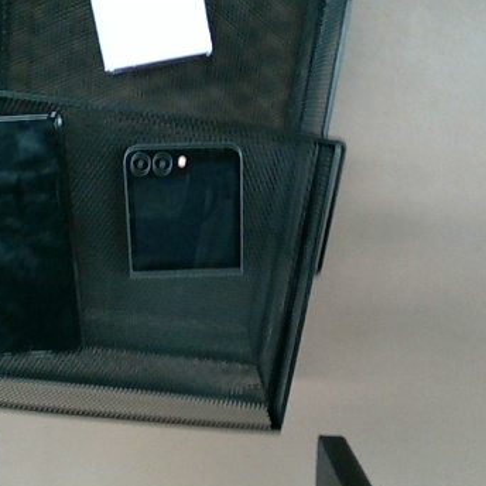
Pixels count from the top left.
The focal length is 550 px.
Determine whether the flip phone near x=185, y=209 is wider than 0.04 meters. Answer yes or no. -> Yes
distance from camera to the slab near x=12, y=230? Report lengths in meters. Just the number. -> 0.34
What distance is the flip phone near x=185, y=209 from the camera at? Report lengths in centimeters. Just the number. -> 34
